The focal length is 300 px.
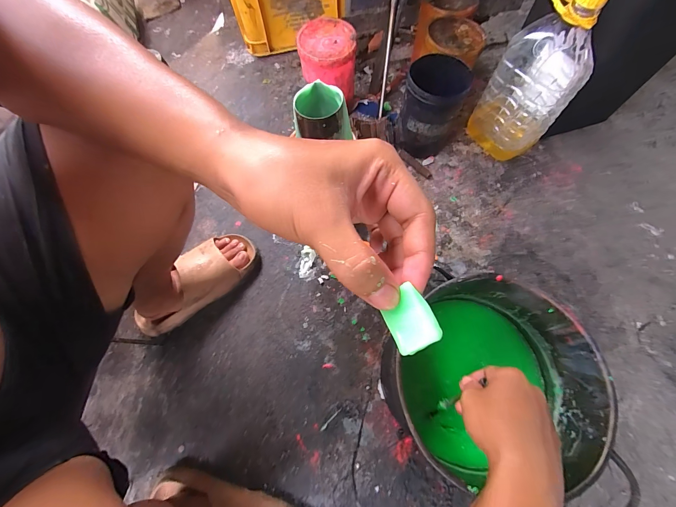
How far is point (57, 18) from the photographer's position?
0.639 ft

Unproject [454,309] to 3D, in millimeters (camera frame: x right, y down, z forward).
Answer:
(203, 97, 518)

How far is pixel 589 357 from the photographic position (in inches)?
15.05

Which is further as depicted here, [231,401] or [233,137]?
[231,401]

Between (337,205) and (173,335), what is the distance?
635 mm

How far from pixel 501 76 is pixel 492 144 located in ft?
0.522

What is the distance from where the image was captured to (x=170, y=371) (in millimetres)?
619

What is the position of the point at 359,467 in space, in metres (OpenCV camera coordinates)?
(0.037, 0.362, 0.504)

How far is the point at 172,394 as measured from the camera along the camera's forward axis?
0.596 m

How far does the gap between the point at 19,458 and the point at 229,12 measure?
120.7cm

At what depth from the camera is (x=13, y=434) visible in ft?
0.969

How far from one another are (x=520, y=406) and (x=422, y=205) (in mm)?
231

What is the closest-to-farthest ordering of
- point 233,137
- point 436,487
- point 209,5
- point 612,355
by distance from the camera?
point 233,137 → point 436,487 → point 612,355 → point 209,5

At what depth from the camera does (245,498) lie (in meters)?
0.480

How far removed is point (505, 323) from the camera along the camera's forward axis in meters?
0.503

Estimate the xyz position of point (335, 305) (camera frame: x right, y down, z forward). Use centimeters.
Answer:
(-0.6, 10.6, 61.5)

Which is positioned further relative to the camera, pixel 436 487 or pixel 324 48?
pixel 324 48

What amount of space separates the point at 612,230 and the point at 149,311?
1.001m

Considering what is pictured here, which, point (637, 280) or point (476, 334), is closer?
point (476, 334)

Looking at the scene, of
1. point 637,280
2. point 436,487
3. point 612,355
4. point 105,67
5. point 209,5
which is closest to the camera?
point 105,67

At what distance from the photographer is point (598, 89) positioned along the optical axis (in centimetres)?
69.1

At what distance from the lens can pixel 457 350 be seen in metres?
0.494

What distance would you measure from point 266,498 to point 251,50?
1.087m
